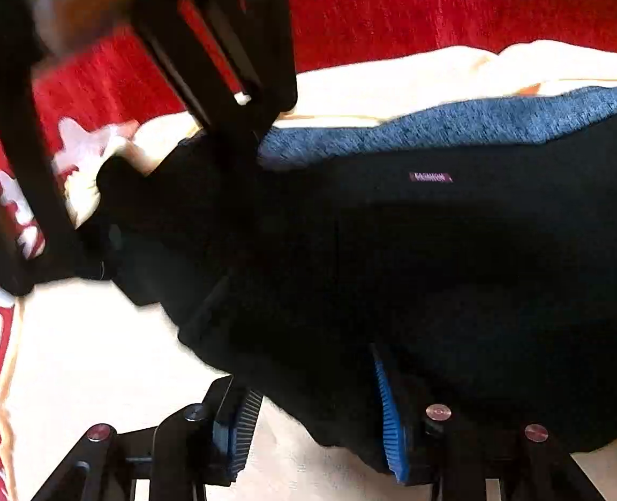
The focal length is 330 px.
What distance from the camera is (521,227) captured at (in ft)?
0.447

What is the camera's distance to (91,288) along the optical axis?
21.6 cm

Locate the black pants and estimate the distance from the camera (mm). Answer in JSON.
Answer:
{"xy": [502, 283], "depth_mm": 126}

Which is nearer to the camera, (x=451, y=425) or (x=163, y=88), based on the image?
(x=451, y=425)

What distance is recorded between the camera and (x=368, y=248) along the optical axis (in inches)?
5.56

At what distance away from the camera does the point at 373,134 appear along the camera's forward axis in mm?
167

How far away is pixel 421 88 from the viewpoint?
0.701ft

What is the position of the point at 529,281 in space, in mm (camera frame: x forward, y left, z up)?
(125, -100, -13)

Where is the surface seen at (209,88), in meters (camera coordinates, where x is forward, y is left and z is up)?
(0.083, 0.028, 0.046)

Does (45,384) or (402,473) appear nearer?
(402,473)

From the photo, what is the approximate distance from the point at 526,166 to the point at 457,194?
0.052 meters

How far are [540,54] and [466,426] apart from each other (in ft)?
0.922

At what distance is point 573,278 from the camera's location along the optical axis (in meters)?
0.121

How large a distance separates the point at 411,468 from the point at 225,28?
12.2 cm

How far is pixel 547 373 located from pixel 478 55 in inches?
8.95

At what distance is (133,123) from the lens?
275 millimetres

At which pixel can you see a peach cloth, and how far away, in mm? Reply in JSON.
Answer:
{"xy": [99, 364], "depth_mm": 184}

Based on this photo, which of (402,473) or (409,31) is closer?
(402,473)

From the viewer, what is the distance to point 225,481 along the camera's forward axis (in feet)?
0.209
